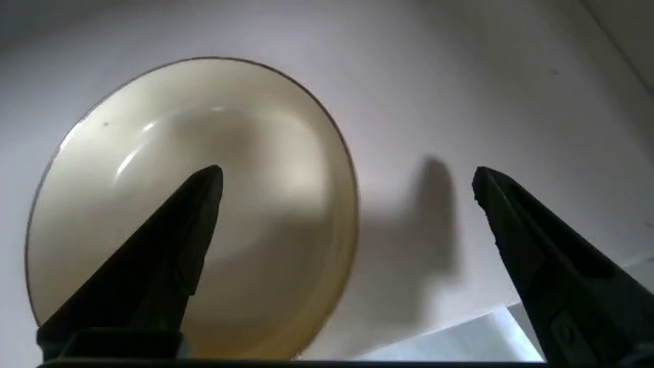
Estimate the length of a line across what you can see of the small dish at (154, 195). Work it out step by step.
True span ≈ 14.5 cm
Edge pixels: (45, 173), (358, 236)
Span in the image = √((358 - 45)² + (236 - 173)²) = 319 px
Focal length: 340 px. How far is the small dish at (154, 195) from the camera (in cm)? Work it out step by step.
Distance from the camera = focal length × true span / span in the image = 340 × 14.5 / 319 = 15.5 cm
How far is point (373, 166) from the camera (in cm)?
15.6
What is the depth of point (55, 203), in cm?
15.3
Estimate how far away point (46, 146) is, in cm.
18.9
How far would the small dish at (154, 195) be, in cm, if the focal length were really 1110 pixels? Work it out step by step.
Distance from the camera = focal length × true span / span in the image = 1110 × 14.5 / 319 = 50.5 cm
